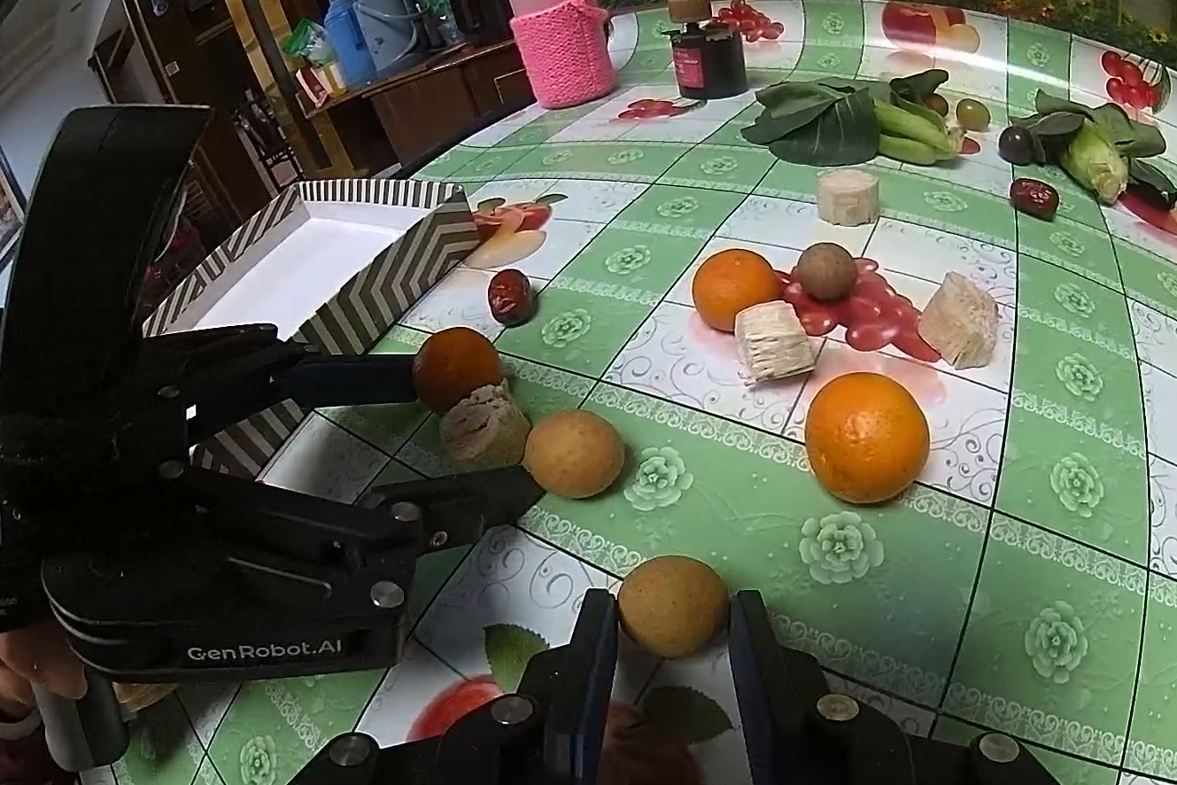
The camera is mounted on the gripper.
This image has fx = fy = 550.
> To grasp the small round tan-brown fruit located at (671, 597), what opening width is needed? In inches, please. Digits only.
0.9
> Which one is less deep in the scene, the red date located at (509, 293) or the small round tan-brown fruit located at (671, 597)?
small round tan-brown fruit
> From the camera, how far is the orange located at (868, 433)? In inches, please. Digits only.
4.9
